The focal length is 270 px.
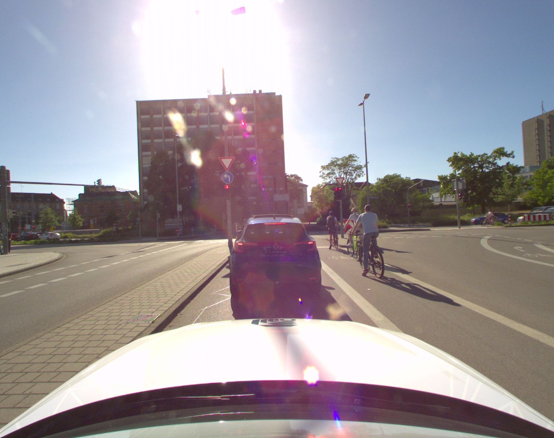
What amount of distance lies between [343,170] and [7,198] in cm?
6441

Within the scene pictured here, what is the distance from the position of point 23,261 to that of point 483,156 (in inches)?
2426

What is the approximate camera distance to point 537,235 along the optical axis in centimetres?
1437

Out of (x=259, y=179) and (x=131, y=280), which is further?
(x=259, y=179)

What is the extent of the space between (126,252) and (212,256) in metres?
7.67

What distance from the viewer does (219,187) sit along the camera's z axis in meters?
51.6

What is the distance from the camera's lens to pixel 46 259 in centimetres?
1299

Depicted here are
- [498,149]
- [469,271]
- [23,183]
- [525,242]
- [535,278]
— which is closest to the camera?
[535,278]

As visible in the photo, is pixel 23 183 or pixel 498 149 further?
pixel 498 149

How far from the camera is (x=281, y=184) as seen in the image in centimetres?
7981

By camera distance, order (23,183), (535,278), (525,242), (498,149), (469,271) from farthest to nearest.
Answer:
(498,149) > (23,183) > (525,242) > (469,271) > (535,278)

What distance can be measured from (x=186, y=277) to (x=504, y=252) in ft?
37.1

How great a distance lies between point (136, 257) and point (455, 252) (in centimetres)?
1339

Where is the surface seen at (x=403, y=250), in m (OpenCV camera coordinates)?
(5.27, 1.30, 11.51)

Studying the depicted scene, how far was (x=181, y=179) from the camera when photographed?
5038cm

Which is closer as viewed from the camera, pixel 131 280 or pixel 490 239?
pixel 131 280

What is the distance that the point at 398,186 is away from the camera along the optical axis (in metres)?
42.3

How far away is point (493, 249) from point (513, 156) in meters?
45.4

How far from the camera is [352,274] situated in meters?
7.22

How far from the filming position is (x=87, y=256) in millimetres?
14549

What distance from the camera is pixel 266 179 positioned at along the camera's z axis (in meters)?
79.6

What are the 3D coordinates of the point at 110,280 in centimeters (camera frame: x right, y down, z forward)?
(-446, 161, 712)

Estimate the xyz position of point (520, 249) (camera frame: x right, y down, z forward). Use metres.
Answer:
(9.48, 1.20, 10.92)
